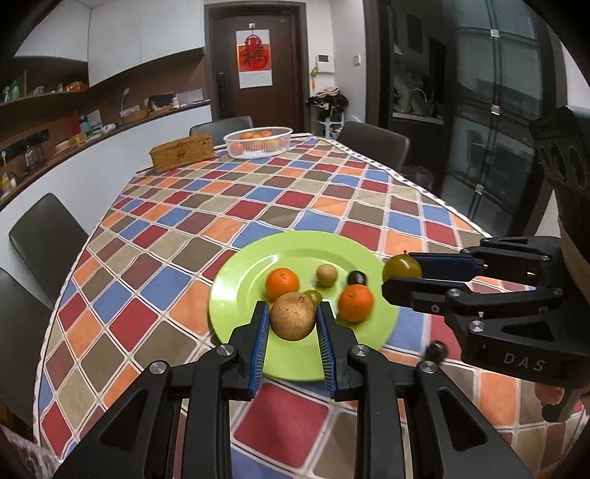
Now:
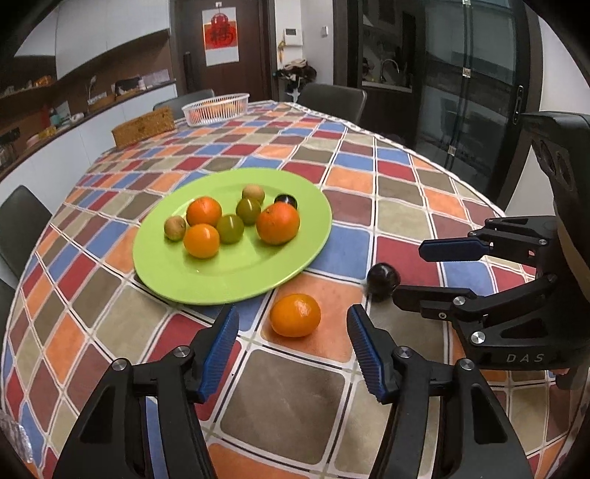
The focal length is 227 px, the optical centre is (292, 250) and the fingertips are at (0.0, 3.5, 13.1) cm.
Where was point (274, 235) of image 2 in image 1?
[355, 315]
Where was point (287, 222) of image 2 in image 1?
[366, 304]
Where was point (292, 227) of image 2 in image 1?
[369, 307]
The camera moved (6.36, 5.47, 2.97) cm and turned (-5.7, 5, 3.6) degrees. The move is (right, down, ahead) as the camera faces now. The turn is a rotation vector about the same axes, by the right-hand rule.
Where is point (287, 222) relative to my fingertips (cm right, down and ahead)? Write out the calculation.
Same point in image 1: (366, 304)
Lens distortion: too large to triangulate
Depth by eye ≈ 20.0 cm
Right of the camera = (x - centre x) · depth / focal length = (287 - 292) · 20.0 / 227 = -0.4 cm
Down from the camera = (y - centre y) · depth / focal length = (222 - 250) · 20.0 / 227 = -2.5 cm
From the fingertips = (right, down, depth) - fingertips = (-0.4, -2.5, 20.0) - (0.0, 3.5, 13.1) = (-0.4, -6.0, 6.9) cm
Would closing now pinch that exact spot? no
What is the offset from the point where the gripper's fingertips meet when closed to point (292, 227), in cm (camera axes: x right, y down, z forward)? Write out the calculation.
Same point in image 1: (369, 307)
Lens distortion: too large to triangulate
Depth by eye ≈ 20.4 cm
Right of the camera = (x - centre x) · depth / focal length = (292 - 292) · 20.4 / 227 = 0.0 cm
Down from the camera = (y - centre y) · depth / focal length = (227 - 250) · 20.4 / 227 = -2.1 cm
From the fingertips = (right, down, depth) - fingertips = (0.0, -2.1, 20.4) - (0.0, 3.5, 13.1) = (0.0, -5.6, 7.3) cm
Would closing now pinch that exact spot? no
